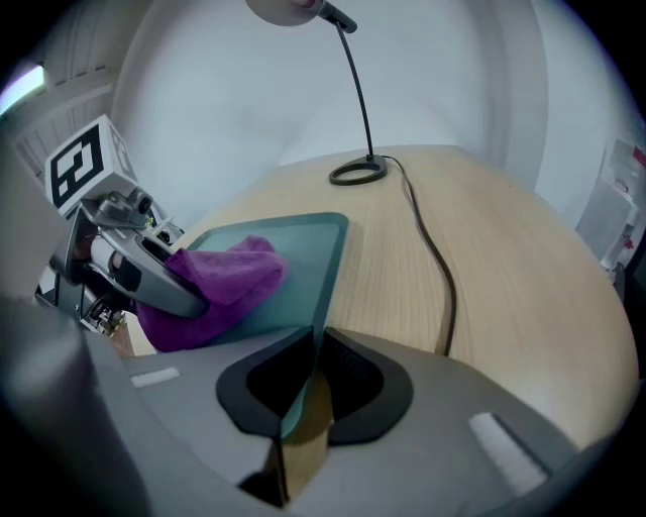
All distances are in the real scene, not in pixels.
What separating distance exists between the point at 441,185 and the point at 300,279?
297 mm

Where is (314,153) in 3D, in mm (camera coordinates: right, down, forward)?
(-43, -505, 679)

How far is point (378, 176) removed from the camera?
0.292 meters

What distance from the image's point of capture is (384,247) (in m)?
0.159

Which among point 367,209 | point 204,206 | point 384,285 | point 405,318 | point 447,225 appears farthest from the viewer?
point 204,206

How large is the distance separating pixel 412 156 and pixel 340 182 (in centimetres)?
29.4

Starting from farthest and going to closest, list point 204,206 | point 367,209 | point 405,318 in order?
point 204,206
point 367,209
point 405,318

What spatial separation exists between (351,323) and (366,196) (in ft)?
0.715

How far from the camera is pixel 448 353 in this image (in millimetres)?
74

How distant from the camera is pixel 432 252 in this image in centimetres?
13.6

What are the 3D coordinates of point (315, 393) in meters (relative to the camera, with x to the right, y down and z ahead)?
(-0.006, 0.110, 0.097)

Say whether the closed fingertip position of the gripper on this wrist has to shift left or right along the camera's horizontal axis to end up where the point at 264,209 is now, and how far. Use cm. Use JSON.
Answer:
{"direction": "left", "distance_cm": 12.0}

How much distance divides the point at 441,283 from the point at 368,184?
0.245 metres

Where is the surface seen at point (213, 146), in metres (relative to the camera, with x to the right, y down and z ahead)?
(-0.764, -0.756, 0.794)

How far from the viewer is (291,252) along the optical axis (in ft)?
0.613

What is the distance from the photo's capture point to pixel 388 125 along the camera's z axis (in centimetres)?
50.0

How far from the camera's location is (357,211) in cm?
22.3

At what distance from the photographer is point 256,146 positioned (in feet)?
2.409

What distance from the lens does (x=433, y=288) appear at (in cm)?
11.1

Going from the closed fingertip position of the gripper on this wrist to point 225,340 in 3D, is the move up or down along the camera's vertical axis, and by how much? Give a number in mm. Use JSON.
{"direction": "down", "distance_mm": 37}

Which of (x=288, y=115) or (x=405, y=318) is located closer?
(x=405, y=318)

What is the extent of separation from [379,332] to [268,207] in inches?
12.37

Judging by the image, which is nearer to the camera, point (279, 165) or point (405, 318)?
point (405, 318)

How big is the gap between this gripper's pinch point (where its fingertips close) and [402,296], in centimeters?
7.6

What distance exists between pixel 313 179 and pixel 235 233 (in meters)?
0.251

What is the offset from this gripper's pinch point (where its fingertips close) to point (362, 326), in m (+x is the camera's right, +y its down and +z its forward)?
(0.037, 0.002, 0.001)

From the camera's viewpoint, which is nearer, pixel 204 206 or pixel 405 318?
pixel 405 318
